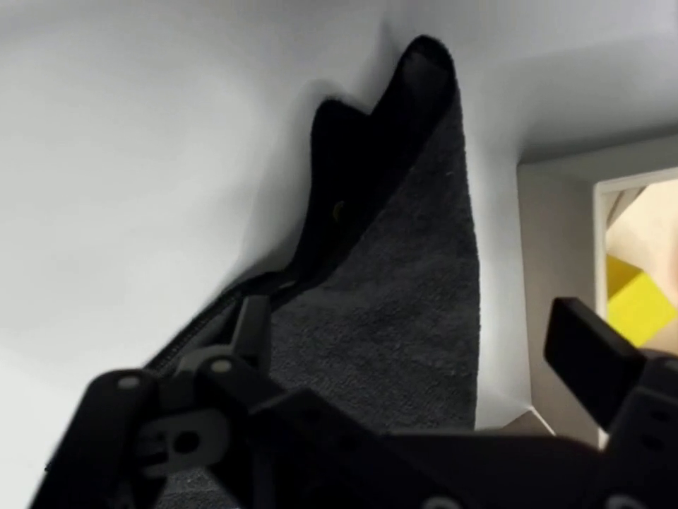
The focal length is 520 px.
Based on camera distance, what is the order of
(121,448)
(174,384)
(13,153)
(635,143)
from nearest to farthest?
(121,448) < (174,384) < (13,153) < (635,143)

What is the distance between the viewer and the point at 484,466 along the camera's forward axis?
0.09 m

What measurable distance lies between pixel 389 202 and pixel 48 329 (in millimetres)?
173

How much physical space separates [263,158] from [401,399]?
127 mm

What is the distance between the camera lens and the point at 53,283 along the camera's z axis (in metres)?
0.24

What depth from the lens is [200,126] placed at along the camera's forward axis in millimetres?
225

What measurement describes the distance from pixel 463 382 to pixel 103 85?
206 mm

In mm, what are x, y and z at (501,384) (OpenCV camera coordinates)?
(85, 68, 279)

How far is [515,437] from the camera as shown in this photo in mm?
97

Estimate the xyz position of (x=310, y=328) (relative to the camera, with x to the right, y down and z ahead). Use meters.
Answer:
(-0.013, 0.033, 0.231)

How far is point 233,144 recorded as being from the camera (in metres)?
0.23

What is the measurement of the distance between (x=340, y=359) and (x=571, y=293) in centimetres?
10.2

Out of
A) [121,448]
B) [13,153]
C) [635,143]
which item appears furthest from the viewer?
[635,143]

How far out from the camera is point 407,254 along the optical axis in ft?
0.72

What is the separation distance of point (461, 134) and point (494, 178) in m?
0.05

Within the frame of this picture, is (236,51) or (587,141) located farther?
(587,141)

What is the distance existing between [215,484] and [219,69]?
0.20 meters

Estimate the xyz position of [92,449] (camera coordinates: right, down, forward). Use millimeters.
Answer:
(-42, 33, 87)

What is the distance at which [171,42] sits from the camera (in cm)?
21.5

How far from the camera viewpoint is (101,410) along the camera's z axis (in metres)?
0.10

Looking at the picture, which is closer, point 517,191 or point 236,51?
point 236,51

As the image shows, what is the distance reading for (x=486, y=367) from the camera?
0.28 m
